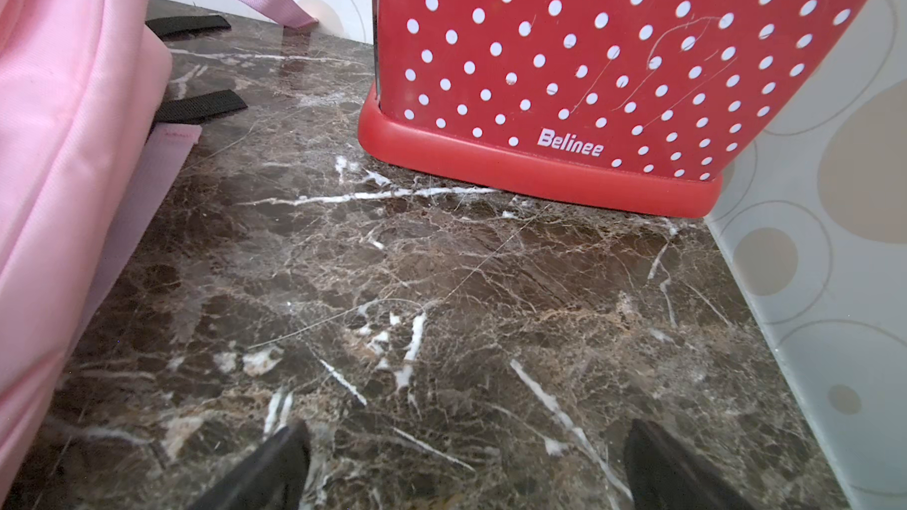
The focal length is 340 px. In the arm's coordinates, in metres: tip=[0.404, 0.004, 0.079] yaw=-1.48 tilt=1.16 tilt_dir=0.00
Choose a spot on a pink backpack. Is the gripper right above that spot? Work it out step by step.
Pink backpack: at (79, 61)
Spot straight below the gripper: (438, 478)
Error right in the picture ≈ -0.170 m
Error up in the picture ≈ 0.123 m
Picture right, in the arm's axes = (cos(yaw), sin(yaw)) = (cos(-1.48), sin(-1.48)) = (0.091, -0.996)
Picture up, in the arm's axes = (-sin(yaw), cos(yaw)) = (0.996, 0.091)
Move = error right · picture right + error up · picture up = -0.170 · (0.091, -0.996) + 0.123 · (0.996, 0.091) = (0.107, 0.181) m
New position = tip + move = (0.404, 0.004) + (0.107, 0.181) = (0.511, 0.185) m
Length of the move = √(0.107² + 0.181²) = 0.210 m
Lined up (within 0.02 m)? 0.210 ≥ 0.02, so no
